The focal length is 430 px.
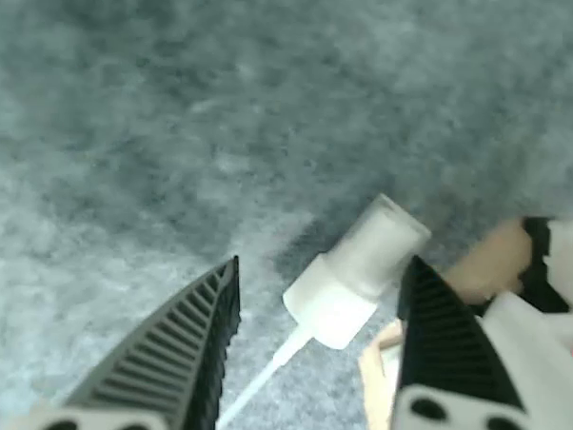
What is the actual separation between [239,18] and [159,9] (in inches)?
0.72

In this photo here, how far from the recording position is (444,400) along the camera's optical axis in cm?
7.5

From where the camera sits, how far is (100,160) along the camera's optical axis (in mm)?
109

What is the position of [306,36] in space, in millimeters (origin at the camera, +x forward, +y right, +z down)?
(110, 5, -45)

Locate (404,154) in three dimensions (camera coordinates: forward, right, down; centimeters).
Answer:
(13.2, 3.6, -1.9)

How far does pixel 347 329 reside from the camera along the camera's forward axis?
12.9cm

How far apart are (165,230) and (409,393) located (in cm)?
7.8

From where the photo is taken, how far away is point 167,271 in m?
0.128

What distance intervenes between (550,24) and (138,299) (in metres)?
0.147

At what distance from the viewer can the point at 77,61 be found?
98mm

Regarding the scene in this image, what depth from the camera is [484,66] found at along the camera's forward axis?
0.416 ft

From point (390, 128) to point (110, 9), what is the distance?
0.079 meters

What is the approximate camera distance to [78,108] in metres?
0.103

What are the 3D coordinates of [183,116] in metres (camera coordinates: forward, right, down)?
(0.110, -0.026, -0.025)

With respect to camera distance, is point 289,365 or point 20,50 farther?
point 289,365

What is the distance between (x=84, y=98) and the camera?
0.334ft

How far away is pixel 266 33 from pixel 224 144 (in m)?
0.030

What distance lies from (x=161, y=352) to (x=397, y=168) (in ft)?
0.284

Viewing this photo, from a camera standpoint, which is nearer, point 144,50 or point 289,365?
point 144,50

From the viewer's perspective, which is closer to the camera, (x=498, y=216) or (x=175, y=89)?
(x=175, y=89)

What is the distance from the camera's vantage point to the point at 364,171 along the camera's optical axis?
132mm
